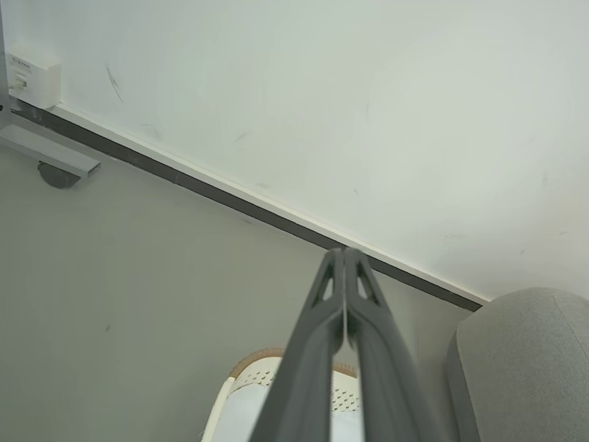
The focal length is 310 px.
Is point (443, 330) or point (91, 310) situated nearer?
point (91, 310)

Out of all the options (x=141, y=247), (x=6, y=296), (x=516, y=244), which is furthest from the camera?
(x=516, y=244)

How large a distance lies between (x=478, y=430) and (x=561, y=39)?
699 millimetres

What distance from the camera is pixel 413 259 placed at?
0.82 meters

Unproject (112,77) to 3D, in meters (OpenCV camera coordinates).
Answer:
(-0.353, -0.281, 0.664)

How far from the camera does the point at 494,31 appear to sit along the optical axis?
1.612ft

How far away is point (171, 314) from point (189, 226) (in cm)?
21.7

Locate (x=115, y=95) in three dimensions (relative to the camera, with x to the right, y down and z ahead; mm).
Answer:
(-360, -254, 687)

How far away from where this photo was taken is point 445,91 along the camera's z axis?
0.56 meters

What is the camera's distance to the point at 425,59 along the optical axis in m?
0.54

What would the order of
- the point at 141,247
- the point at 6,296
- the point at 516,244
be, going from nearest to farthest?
the point at 6,296, the point at 141,247, the point at 516,244

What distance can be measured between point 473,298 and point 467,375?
357mm

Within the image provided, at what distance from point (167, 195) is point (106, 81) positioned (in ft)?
0.82

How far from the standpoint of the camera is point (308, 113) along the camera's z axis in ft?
2.09

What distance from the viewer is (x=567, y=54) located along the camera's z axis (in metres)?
0.48

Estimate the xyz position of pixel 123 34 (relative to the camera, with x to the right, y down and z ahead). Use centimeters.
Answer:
(-30.8, -33.8, 61.1)

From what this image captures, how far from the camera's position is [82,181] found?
686mm

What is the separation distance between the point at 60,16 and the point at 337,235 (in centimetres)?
69.7

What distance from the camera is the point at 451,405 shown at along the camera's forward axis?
24.35 inches

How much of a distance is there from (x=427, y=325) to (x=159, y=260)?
25.99 inches

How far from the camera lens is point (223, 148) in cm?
71.8

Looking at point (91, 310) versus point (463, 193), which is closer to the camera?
point (91, 310)

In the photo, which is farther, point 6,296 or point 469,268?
point 469,268
